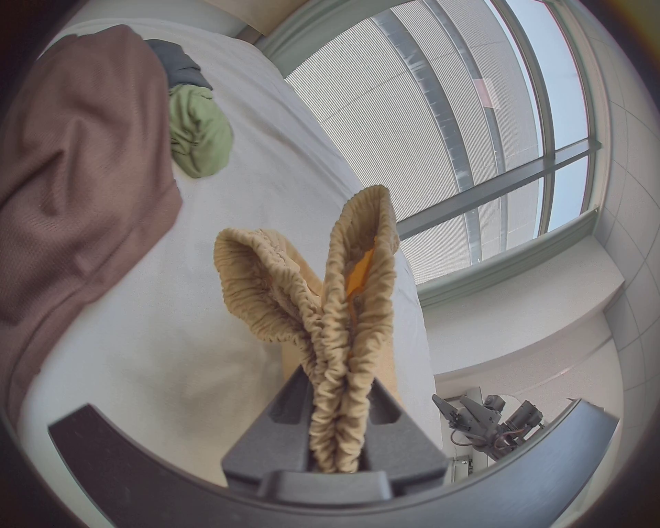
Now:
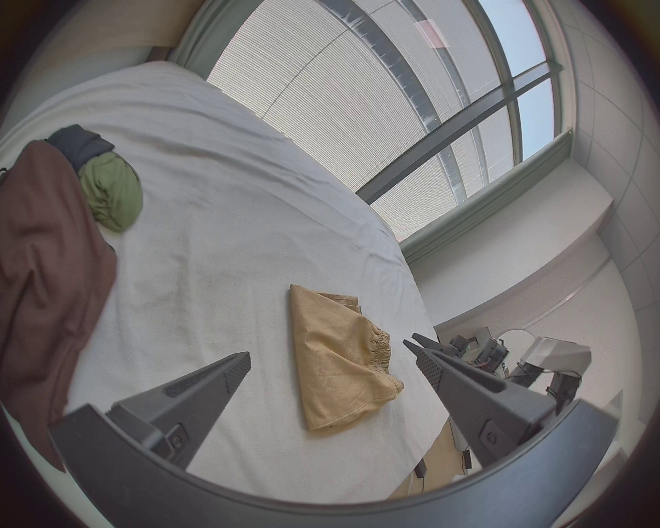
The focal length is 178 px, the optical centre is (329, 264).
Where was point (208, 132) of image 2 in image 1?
[288, 124]
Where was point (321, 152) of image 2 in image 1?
[368, 180]
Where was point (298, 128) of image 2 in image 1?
[354, 151]
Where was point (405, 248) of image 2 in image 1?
[419, 292]
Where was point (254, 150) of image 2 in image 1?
[322, 158]
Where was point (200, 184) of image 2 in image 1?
[281, 168]
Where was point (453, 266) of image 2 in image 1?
[461, 321]
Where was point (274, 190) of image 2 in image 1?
[337, 202]
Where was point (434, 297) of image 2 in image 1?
[434, 348]
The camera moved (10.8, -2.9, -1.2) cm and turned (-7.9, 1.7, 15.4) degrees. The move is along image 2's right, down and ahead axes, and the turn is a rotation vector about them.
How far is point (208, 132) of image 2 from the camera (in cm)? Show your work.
Match in image 1: (288, 124)
Lens distortion: too large to triangulate
Estimated depth ≈ 36.6 cm
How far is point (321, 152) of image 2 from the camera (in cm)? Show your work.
Match in image 1: (368, 180)
Lens distortion: too large to triangulate
Estimated depth ≈ 110.4 cm
